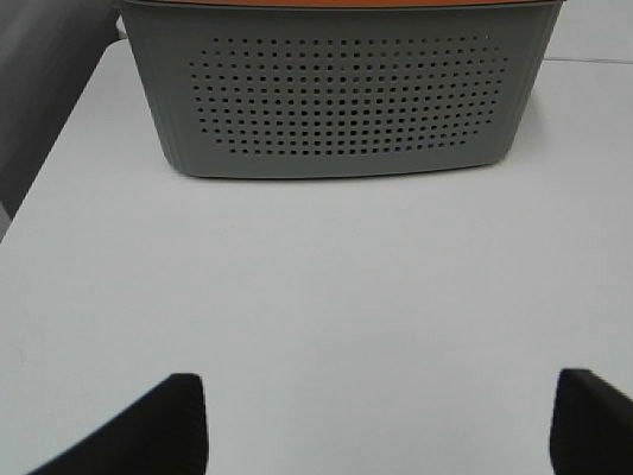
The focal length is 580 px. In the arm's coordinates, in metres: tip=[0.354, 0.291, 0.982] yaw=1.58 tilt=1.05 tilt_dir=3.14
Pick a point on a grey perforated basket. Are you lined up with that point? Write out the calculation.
Grey perforated basket: pixel (339, 107)
Spot straight below the gripper: below the image
Error right in the image ≈ -0.024 m
Error up in the image ≈ 0.347 m
Image right, in the arm's axes = (cos(yaw), sin(yaw)) = (cos(1.58), sin(1.58)) = (-0.009, 1.000)
Image up, in the arm's axes = (-sin(yaw), cos(yaw)) = (-1.000, -0.009)
Move = error right · image right + error up · image up = -0.024 · (-0.009, 1.000) + 0.347 · (-1.000, -0.009) = (-0.347, -0.027) m
Target = tip + move = (0.354, 0.291) + (-0.347, -0.027) = (0.007, 0.264) m
Distance to move = √((-0.347)² + (-0.027)²) = 0.348 m
Lined up (within 0.02 m)? 0.348 ≥ 0.02, so no
